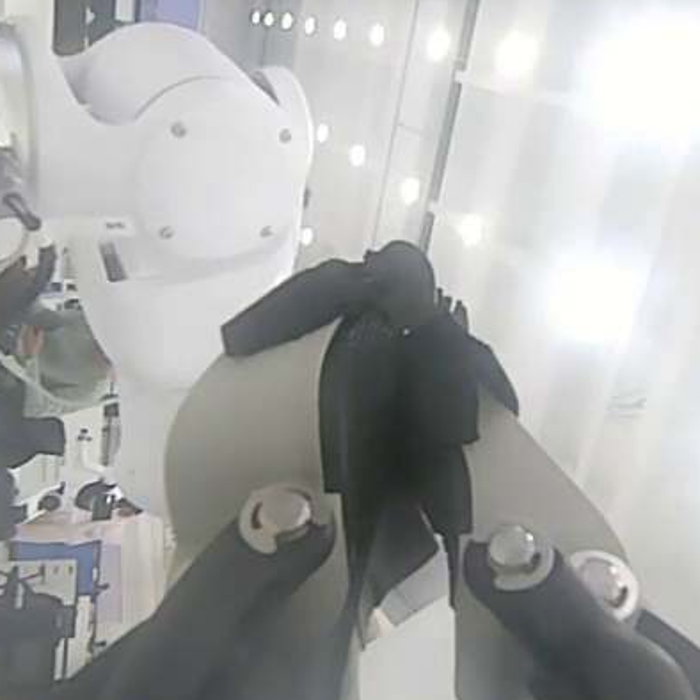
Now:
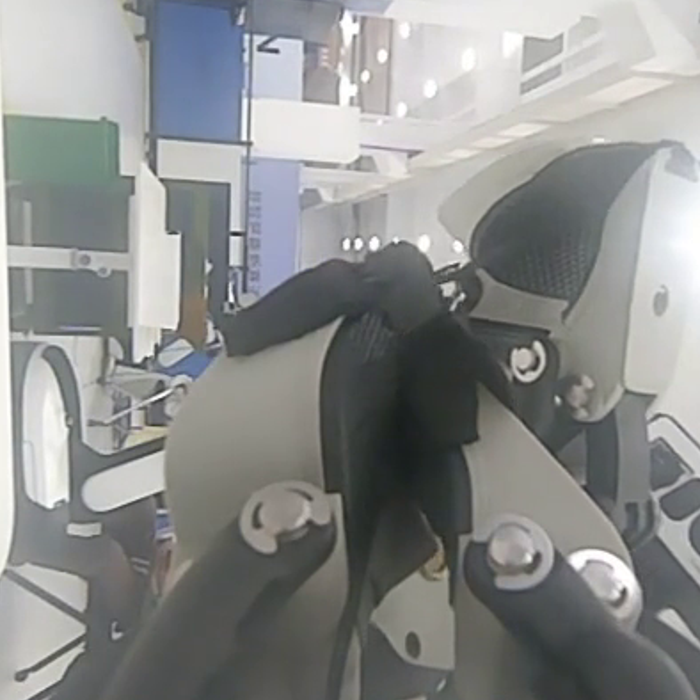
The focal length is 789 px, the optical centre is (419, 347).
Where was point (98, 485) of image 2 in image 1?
out of view
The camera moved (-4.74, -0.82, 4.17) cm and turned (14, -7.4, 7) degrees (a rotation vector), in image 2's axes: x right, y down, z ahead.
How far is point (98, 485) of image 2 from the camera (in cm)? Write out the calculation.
Same point in image 1: out of view, so can't triangulate
Depth by eye ~ 278.3 cm
